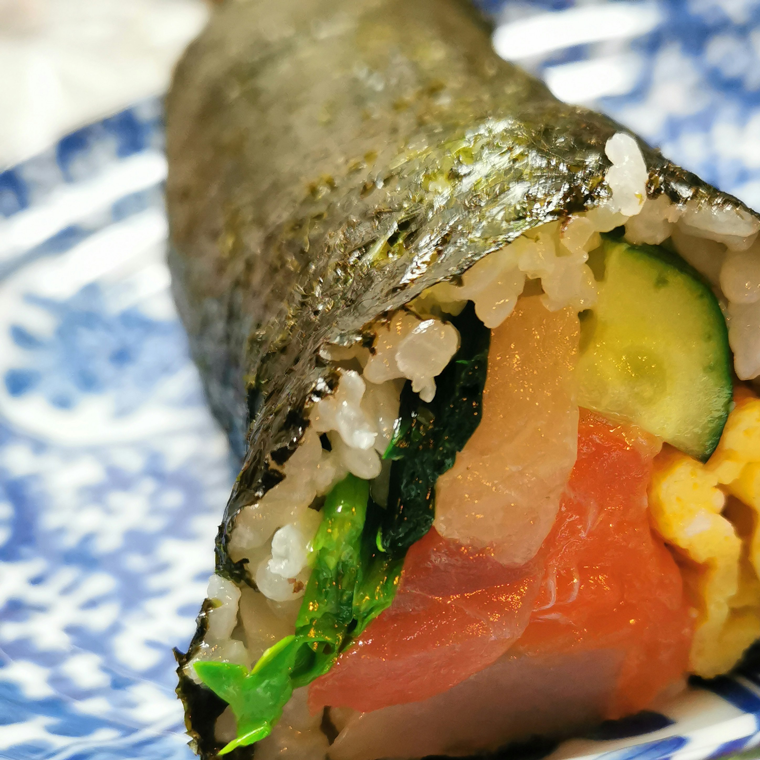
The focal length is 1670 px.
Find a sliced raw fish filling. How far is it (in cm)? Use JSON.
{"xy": [535, 598], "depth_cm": 11.9}
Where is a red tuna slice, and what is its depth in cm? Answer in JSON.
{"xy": [612, 570], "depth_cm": 12.1}
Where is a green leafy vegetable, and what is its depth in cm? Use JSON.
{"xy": [362, 543], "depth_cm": 11.4}
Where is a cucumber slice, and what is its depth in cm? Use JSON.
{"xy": [656, 349], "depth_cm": 11.6}
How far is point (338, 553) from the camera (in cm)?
11.1
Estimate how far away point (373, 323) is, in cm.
10.8
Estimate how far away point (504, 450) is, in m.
0.115
